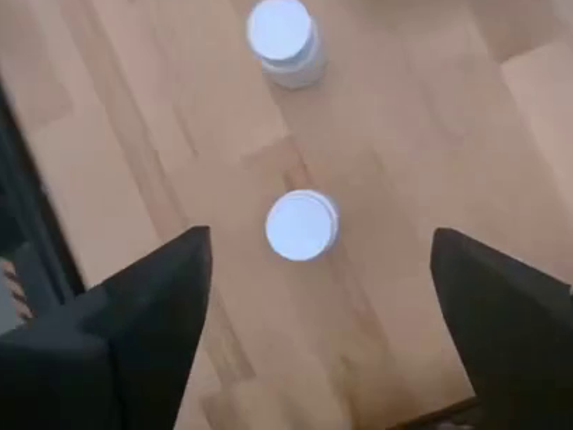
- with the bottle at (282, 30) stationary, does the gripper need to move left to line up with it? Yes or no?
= yes
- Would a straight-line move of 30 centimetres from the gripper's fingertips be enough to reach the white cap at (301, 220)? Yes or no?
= yes
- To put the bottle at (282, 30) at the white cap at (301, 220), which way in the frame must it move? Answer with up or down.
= down
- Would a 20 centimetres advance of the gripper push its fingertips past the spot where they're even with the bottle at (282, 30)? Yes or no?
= yes
